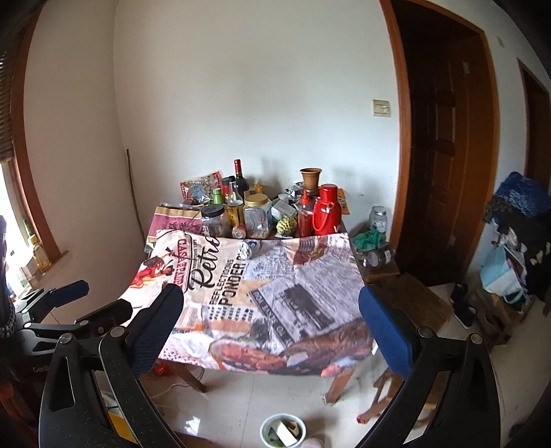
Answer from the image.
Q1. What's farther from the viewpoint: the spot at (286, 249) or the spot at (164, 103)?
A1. The spot at (164, 103).

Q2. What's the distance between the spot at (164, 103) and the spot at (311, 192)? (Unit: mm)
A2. Approximately 877 millimetres.

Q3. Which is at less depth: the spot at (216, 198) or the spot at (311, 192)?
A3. The spot at (311, 192).

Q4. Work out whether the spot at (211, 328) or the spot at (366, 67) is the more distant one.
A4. The spot at (366, 67).

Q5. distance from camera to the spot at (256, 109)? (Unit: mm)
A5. Approximately 864 millimetres.

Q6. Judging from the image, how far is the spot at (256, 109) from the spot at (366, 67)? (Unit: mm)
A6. Approximately 571 millimetres.

